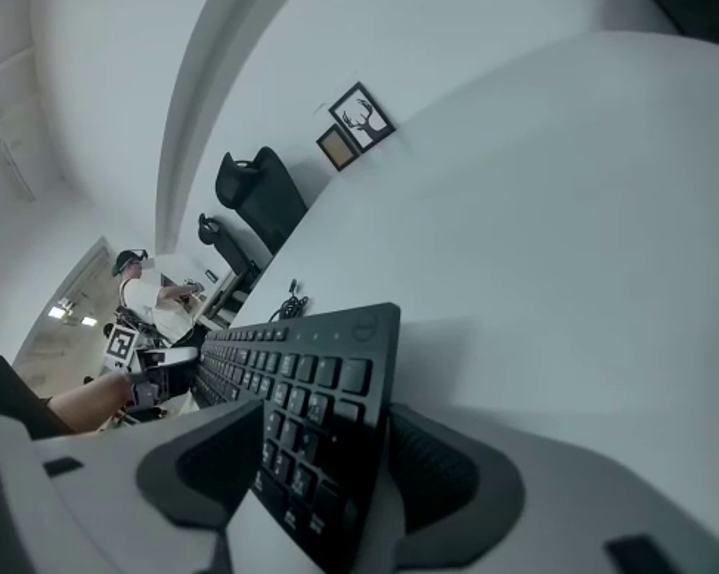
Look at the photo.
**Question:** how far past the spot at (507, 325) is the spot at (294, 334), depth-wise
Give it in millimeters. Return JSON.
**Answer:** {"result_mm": 37}

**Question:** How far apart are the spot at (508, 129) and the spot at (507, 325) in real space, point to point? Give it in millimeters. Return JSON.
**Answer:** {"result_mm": 225}

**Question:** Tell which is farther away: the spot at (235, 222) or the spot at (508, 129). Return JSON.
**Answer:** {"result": "spot at (235, 222)"}

